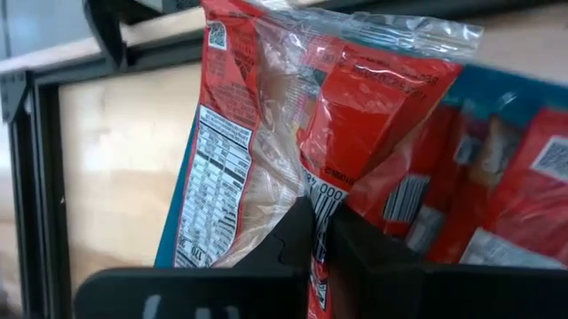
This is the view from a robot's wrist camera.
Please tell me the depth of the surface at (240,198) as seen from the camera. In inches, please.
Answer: 5.1 inches
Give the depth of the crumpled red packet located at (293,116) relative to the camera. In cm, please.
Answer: 11.3 centimeters
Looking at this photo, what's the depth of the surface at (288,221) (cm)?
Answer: 8.2 centimeters
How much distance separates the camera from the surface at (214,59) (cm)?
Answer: 13.3 centimeters
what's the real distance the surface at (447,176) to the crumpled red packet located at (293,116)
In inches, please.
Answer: 3.0 inches
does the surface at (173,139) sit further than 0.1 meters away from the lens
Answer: Yep
